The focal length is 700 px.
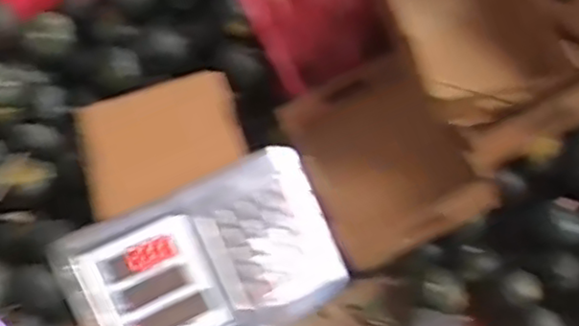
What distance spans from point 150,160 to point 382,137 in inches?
13.32

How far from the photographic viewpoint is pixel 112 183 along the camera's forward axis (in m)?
1.005

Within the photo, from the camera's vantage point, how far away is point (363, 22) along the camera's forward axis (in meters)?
1.057

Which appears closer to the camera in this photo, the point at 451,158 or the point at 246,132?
the point at 451,158

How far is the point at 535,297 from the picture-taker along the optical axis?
950mm

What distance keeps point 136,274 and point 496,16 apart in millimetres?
720

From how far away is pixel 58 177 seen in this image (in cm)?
109.1

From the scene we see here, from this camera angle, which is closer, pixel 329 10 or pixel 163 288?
pixel 163 288

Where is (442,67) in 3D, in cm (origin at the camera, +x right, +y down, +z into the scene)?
(26.4, -16.4, 121.5)

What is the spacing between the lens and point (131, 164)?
101.1cm

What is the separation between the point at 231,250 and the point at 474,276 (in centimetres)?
45.9

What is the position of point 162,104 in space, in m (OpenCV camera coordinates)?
(-0.186, -0.086, 1.025)

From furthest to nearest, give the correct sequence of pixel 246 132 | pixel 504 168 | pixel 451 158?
1. pixel 246 132
2. pixel 504 168
3. pixel 451 158

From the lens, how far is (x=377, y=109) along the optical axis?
100.5 centimetres

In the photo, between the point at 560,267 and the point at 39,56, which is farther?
the point at 39,56

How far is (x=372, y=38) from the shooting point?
3.499 ft

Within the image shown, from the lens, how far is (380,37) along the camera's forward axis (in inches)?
41.62

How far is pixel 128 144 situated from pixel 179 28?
277 mm

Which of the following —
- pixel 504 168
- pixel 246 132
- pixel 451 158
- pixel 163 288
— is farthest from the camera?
pixel 246 132

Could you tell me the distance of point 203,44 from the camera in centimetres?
118.5

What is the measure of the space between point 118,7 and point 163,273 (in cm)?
70.5

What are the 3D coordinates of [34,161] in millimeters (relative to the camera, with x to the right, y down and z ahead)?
(-403, -2, 1103)

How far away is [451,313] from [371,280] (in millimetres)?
143
